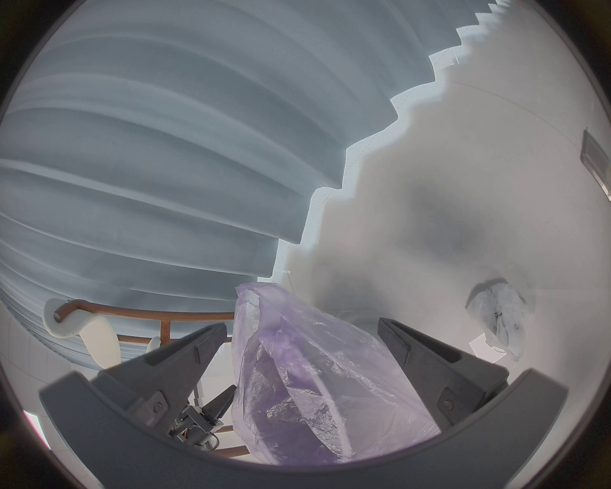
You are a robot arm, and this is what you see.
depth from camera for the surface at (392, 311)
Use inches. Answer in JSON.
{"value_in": 11.5}
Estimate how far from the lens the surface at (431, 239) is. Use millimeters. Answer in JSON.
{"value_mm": 259}
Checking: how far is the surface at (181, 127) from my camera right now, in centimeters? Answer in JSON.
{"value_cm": 25.2}
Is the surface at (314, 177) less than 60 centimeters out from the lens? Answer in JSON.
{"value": true}
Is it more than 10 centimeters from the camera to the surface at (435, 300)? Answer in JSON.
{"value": true}
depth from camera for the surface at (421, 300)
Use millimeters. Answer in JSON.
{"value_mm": 254}
